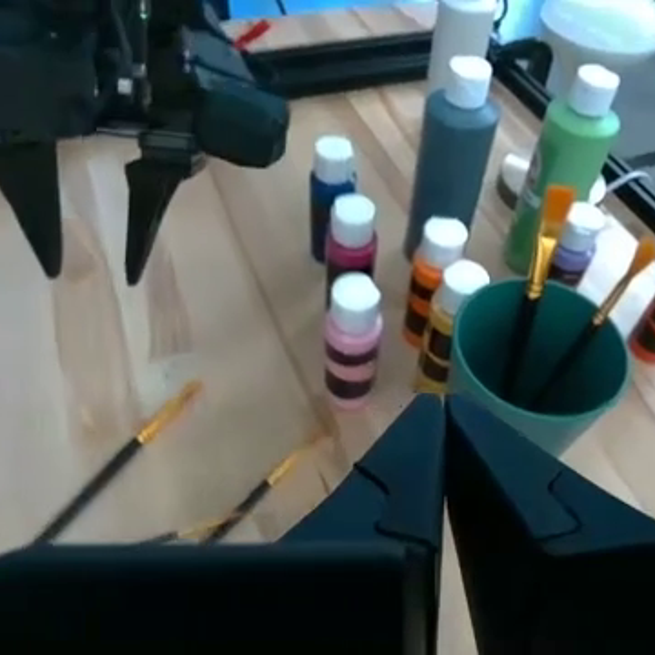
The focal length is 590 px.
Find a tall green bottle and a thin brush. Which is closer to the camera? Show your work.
Tall green bottle: pixel (581, 124), depth ≈ 38.5 cm
Thin brush: pixel (646, 246), depth ≈ 28.4 cm
Compare the depths: 28.4 < 38.5
Answer: thin brush
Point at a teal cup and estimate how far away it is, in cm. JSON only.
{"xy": [594, 382], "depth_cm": 30.3}
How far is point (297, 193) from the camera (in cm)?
52.2
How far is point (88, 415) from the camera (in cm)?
36.8
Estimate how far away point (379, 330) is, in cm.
33.9
